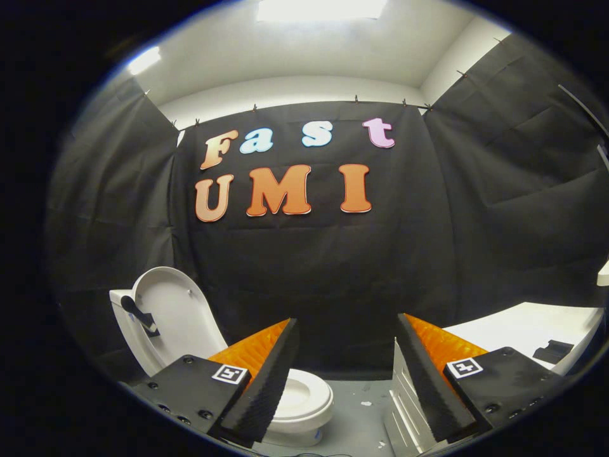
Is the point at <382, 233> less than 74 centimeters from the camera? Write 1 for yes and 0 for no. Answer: 0
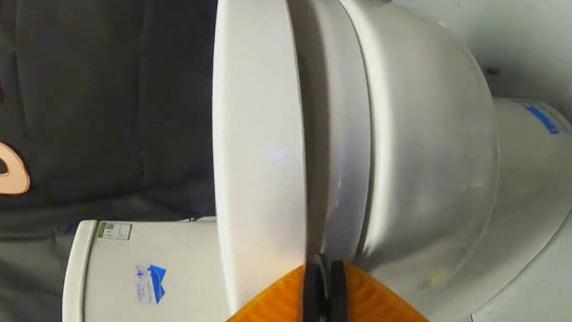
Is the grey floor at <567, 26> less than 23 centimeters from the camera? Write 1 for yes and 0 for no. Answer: 0
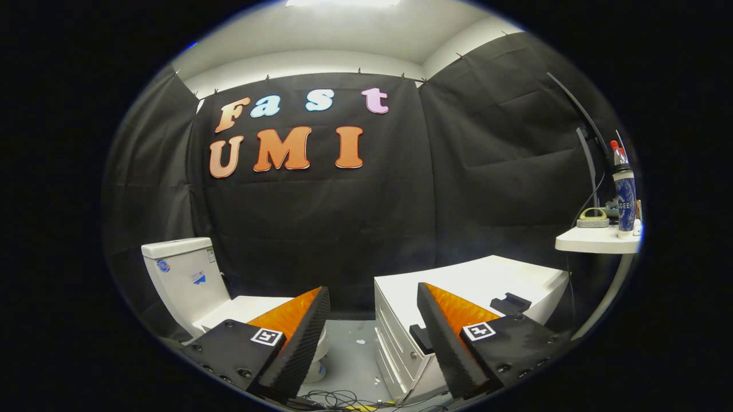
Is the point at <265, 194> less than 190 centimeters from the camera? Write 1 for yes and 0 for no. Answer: 1
